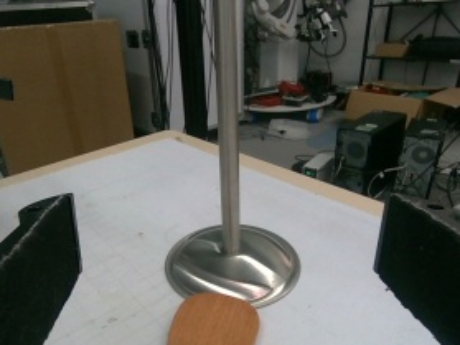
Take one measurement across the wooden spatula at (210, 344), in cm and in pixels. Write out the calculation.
Actual span ~ 6.9 cm
Edge pixels: (168, 344), (253, 344)
Apparent span = 253 - 168 = 85 px
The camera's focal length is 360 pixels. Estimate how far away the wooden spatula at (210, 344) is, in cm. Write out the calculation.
Depth = focal length * actual span / apparent span = 360 * 6.9 / 85 = 29.2 cm
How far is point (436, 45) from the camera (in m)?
2.421
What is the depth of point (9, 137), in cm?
189.4
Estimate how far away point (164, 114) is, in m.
1.698
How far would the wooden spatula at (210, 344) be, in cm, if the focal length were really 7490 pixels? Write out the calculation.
Depth = focal length * actual span / apparent span = 7490 * 6.9 / 85 = 608.0 cm
